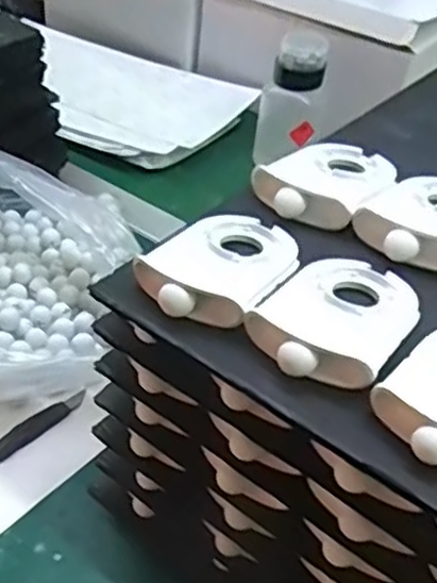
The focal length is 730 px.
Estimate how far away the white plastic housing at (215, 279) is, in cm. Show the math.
Edge pixels: (132, 268), (298, 268)
True span: about 7.7 cm
Apparent span = 298 - 132 = 166 px
Depth = focal length * true span / apparent span = 730 * 7.7 / 166 = 33.9 cm
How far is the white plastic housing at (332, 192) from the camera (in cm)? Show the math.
Edge pixels: (251, 185), (396, 169)
True span: about 7.8 cm
Apparent span = sqrt((396 - 251)^2 + (185 - 169)^2) = 146 px
Depth = focal length * true span / apparent span = 730 * 7.8 / 146 = 39.0 cm
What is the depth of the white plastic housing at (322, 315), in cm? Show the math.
Edge pixels: (244, 319), (419, 319)
True span: about 7.6 cm
Apparent span = 419 - 244 = 175 px
Depth = focal length * true span / apparent span = 730 * 7.6 / 175 = 31.7 cm
